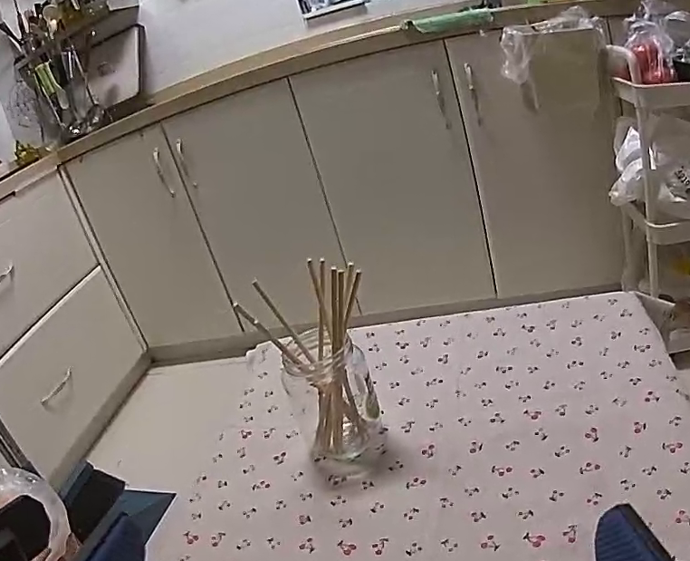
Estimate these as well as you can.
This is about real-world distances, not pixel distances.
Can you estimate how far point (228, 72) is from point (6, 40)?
About 95 cm

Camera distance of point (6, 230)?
About 128 cm

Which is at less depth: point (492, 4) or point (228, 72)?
Point (492, 4)

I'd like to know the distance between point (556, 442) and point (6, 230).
About 138 cm

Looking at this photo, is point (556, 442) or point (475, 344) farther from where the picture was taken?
Point (475, 344)

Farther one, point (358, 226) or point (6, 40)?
Point (6, 40)

